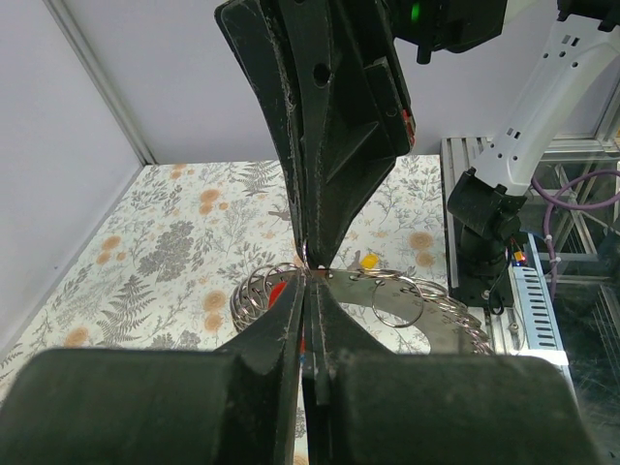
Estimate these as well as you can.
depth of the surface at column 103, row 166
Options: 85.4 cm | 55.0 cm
85.4 cm
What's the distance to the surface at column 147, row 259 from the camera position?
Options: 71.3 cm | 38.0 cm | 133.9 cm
71.3 cm
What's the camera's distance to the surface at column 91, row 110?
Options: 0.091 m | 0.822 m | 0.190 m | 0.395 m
0.822 m
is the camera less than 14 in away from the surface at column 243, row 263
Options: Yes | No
No
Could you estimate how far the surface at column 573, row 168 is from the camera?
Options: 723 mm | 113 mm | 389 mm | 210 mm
723 mm
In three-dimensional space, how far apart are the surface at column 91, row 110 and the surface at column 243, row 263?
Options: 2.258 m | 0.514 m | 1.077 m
0.514 m
